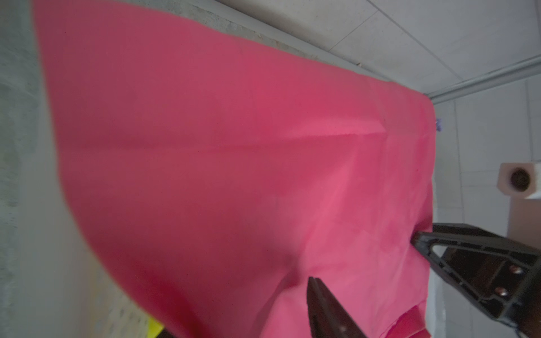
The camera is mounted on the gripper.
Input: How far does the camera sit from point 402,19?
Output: I'd estimate 27.9 centimeters.
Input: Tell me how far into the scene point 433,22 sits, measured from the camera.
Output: Approximately 28.9 centimeters.
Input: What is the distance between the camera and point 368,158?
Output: That's 12.4 centimeters.
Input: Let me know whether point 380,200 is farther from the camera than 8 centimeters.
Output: Yes.
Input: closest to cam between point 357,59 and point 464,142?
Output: Closer: point 357,59
